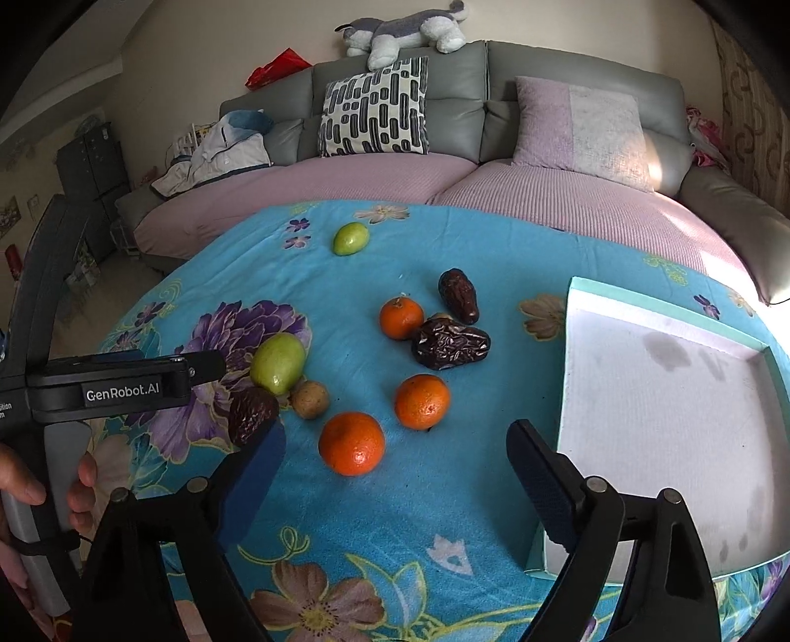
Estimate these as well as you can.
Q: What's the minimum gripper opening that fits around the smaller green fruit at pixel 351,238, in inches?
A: Best guess: 2.0 in.
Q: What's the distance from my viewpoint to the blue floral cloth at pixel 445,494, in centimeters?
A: Estimated at 15.3 cm.
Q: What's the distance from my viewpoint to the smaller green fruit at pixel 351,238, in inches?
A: It's roughly 13.8 in from the lens.
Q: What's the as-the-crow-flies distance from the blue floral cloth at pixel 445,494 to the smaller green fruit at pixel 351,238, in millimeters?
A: The distance is about 299 mm.
